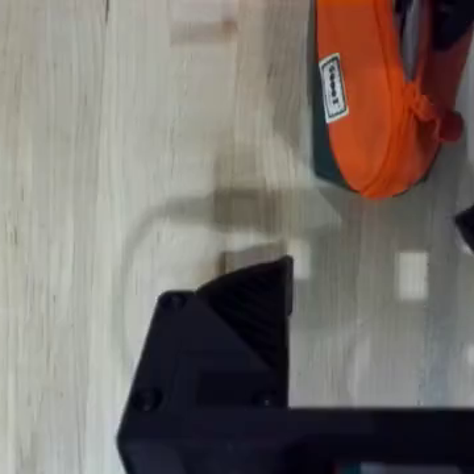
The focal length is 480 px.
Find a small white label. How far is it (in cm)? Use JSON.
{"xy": [331, 63], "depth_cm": 28.3}
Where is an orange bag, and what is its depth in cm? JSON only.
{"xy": [390, 117], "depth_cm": 24.2}
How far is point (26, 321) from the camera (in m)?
0.332
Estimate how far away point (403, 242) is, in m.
0.329
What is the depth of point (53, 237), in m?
0.332
